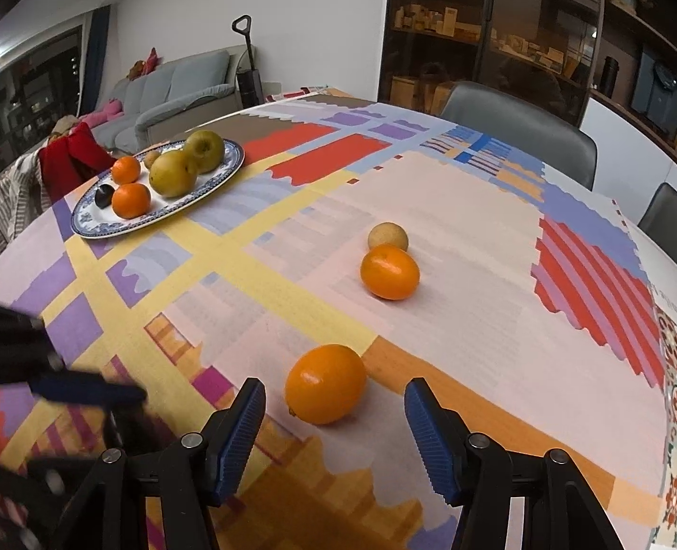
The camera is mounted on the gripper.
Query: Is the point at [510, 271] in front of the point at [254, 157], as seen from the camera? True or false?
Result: True.
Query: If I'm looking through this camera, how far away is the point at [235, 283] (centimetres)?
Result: 18.2
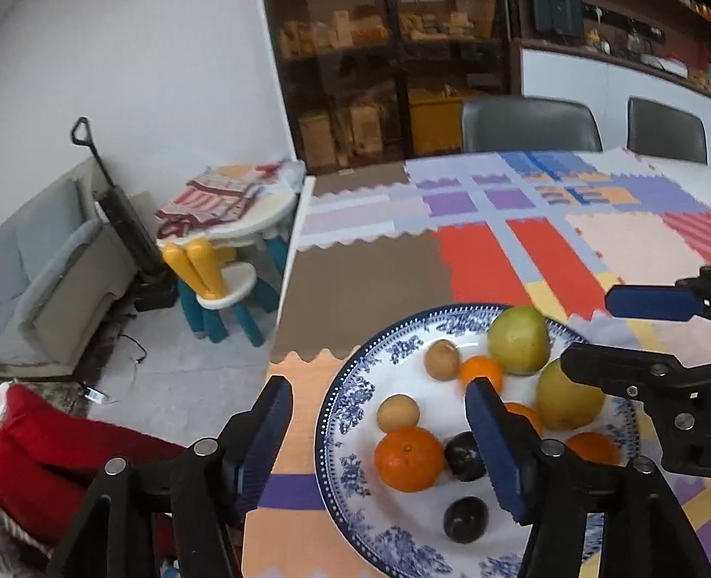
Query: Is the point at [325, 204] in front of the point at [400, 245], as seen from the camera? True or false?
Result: False.
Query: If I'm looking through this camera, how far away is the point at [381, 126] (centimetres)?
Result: 120.2
